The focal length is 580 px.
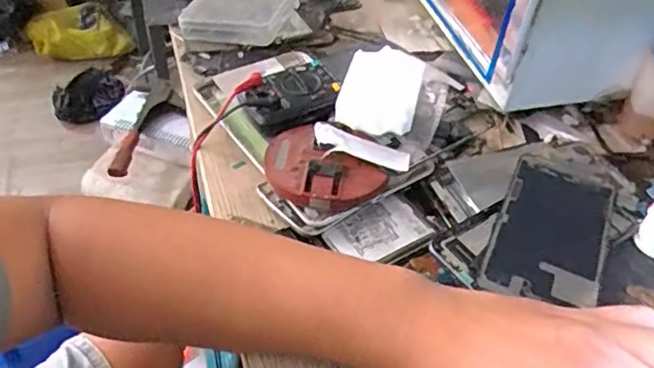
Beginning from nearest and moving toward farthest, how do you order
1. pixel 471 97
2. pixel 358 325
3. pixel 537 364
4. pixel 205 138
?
1. pixel 537 364
2. pixel 358 325
3. pixel 205 138
4. pixel 471 97

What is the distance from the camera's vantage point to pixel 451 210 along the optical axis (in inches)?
17.86

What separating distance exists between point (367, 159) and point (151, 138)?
2.203 feet

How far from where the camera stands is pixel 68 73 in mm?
1705

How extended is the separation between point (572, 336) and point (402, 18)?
0.48 metres

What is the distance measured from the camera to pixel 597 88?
546mm

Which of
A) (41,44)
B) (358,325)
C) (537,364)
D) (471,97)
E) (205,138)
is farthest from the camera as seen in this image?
(41,44)

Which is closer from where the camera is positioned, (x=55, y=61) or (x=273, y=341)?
(x=273, y=341)

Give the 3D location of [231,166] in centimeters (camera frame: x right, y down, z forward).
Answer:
(-8.0, -1.4, 48.8)

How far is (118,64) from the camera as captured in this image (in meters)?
1.81

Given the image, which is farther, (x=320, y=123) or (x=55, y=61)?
(x=55, y=61)

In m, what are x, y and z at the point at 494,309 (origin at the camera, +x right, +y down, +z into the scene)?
(0.090, 0.067, 0.313)

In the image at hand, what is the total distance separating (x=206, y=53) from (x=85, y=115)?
3.862 feet

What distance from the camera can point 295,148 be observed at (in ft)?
1.53

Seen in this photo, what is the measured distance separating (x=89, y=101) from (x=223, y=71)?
1.19 metres

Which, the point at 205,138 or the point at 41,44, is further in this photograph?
the point at 41,44

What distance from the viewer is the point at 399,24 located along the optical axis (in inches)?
26.45

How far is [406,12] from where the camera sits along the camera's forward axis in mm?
690

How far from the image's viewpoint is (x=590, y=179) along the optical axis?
460mm

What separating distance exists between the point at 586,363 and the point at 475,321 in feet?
0.18

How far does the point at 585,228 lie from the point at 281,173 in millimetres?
224

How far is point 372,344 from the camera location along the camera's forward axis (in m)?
0.32

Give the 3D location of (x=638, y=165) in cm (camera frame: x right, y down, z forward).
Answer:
(27.4, -1.6, 52.0)
